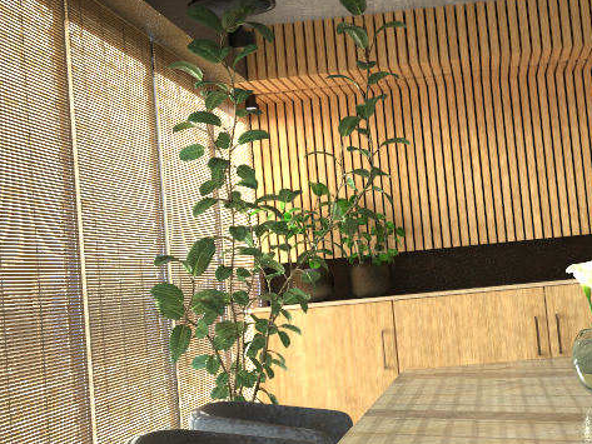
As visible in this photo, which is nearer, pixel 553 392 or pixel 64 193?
pixel 553 392

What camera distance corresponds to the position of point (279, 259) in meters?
10.1

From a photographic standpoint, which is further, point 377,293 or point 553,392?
point 377,293

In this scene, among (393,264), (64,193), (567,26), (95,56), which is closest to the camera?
(64,193)

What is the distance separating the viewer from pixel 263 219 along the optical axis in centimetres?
989

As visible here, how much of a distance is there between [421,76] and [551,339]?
2430 mm

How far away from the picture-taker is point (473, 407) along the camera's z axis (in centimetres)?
391

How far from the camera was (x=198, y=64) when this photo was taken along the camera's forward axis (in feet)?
26.4

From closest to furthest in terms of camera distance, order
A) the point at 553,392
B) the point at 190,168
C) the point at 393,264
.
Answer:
1. the point at 553,392
2. the point at 190,168
3. the point at 393,264

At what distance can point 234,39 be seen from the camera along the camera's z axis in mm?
8275

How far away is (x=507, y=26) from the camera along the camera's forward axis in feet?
29.9

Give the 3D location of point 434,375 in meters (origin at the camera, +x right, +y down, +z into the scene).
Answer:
(0.66, 0.74, 5.29)

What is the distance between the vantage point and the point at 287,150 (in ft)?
32.4

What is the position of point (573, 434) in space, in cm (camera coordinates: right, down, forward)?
(77, 59, 305)

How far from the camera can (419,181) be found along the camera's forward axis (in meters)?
9.66

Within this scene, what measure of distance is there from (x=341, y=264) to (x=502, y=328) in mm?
1719

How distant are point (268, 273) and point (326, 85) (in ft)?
6.11

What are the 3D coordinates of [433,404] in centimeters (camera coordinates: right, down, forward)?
(51, 68, 412)

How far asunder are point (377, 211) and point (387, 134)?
0.69m

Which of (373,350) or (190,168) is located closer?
(190,168)

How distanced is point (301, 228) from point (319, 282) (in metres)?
0.52

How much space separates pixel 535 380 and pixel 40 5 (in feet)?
9.53

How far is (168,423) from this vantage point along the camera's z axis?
680 centimetres
